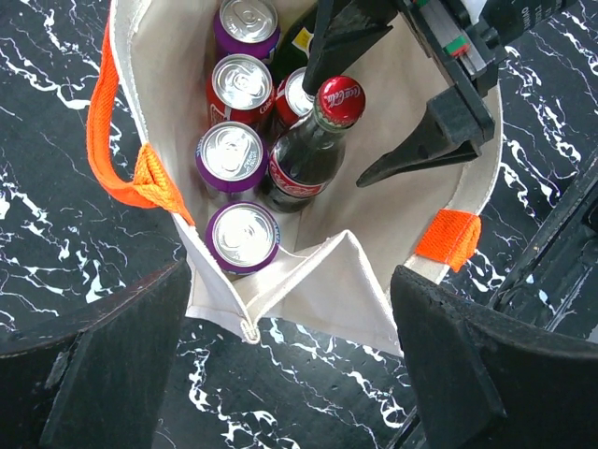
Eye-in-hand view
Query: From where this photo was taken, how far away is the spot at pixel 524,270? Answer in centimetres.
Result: 49.1 centimetres
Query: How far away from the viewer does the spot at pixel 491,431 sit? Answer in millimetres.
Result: 74 millimetres
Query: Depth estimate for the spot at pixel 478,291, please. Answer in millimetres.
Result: 473 millimetres
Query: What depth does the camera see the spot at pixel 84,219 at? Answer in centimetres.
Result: 39.6 centimetres
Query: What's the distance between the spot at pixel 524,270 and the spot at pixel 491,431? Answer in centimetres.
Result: 49.9 centimetres
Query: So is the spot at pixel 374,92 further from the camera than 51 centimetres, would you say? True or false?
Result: false
